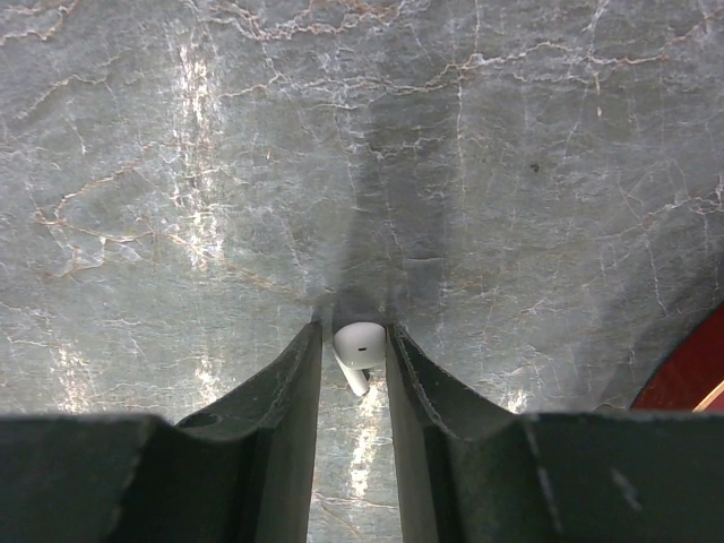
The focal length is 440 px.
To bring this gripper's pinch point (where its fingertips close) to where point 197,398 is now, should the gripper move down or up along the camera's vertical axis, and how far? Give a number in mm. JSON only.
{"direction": "down", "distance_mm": 27}

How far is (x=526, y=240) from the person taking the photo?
0.135 m

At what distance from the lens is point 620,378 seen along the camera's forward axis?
15.9 centimetres

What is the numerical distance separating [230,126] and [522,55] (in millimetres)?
79

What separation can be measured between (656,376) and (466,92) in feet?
0.397

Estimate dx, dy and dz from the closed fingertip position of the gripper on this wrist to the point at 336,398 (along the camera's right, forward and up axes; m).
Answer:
(-0.007, 0.017, -0.027)

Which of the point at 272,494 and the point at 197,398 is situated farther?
the point at 197,398

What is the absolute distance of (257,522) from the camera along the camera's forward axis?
0.201 feet

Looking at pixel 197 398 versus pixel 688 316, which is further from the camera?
pixel 197 398

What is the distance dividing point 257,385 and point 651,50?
0.412 ft

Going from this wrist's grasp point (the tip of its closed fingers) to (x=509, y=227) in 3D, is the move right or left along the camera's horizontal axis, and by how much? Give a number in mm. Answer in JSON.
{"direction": "right", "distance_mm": 47}

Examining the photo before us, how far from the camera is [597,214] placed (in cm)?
13.1

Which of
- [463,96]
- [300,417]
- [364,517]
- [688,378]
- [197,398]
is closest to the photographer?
[300,417]

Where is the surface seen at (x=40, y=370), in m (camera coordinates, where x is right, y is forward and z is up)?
(-0.119, 0.163, -0.036)

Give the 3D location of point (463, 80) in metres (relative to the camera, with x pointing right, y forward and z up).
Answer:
(0.027, 0.115, 0.050)

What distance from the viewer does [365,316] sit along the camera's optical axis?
0.149 meters

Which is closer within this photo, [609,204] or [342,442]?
[609,204]

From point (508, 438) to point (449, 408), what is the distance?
0.042 m

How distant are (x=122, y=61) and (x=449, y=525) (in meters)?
0.128

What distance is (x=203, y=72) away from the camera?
0.115m

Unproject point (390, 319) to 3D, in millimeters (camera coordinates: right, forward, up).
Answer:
(10, 149, -16)

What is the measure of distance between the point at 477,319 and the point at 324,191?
0.067 m

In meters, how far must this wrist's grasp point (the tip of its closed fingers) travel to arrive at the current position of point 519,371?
0.062

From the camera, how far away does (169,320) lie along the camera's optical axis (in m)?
0.151

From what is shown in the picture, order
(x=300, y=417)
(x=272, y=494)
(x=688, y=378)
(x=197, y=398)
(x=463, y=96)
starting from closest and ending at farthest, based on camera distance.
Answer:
(x=272, y=494)
(x=300, y=417)
(x=463, y=96)
(x=688, y=378)
(x=197, y=398)

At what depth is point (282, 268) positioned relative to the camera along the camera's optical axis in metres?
0.141

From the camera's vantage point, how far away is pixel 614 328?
14.9 cm
